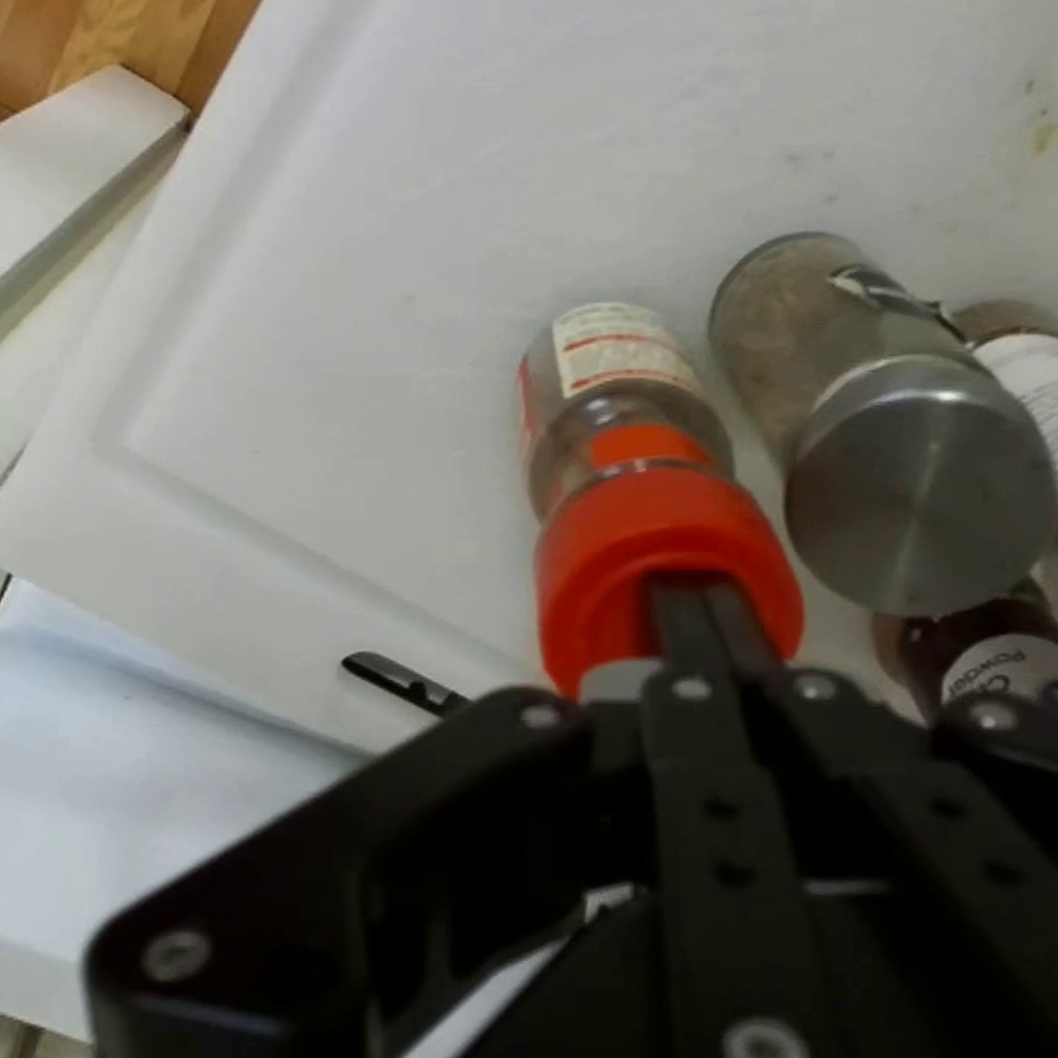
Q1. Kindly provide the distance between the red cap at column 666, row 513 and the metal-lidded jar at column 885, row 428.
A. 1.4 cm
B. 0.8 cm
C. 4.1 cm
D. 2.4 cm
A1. C. 4.1 cm

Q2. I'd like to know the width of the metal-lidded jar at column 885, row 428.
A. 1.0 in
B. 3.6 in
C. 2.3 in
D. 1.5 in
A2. D. 1.5 in

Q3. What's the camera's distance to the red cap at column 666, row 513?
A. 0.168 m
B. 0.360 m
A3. A. 0.168 m

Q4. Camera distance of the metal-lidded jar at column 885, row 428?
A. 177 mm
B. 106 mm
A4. A. 177 mm

